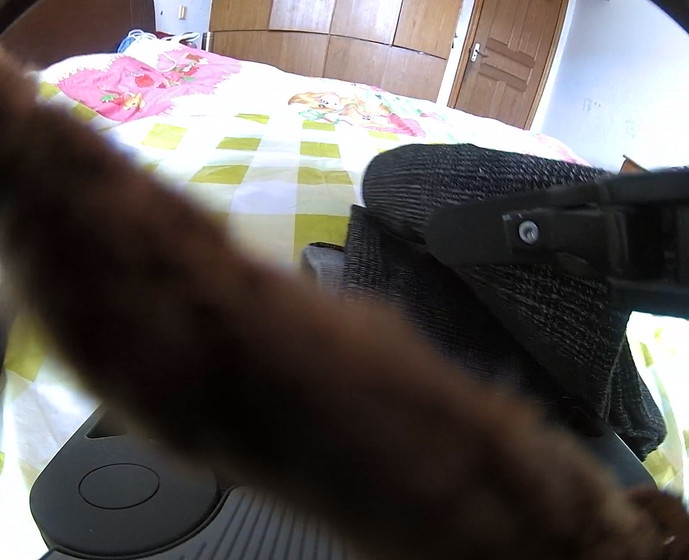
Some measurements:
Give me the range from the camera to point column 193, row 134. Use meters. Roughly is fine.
0.37
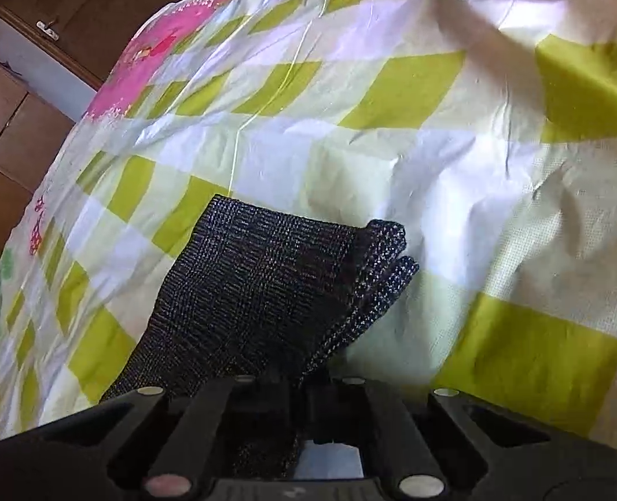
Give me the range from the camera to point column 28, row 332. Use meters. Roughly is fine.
0.41
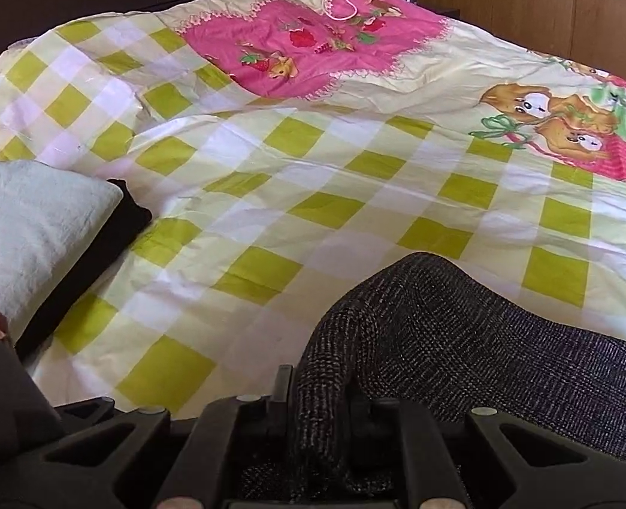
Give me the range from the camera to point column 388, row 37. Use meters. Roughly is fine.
0.97
